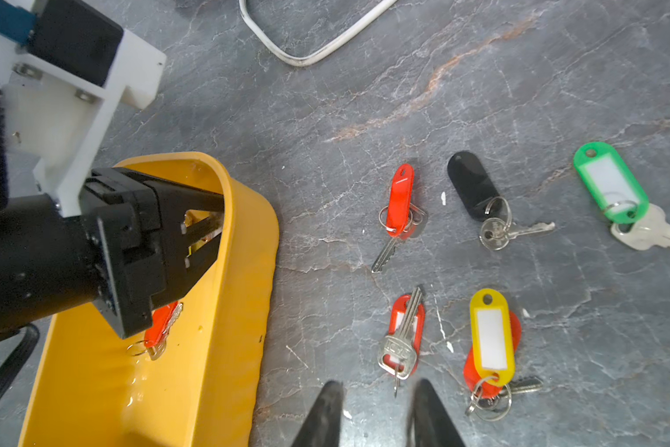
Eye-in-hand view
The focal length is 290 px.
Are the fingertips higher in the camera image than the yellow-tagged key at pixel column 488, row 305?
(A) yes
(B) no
B
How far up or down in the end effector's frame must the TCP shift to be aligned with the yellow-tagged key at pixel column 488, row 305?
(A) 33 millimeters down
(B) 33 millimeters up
A
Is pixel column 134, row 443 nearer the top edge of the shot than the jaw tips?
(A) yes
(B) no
B
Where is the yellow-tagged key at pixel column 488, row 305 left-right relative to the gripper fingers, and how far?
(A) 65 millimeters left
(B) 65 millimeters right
B
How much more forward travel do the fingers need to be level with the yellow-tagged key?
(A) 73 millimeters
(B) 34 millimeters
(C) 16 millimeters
A
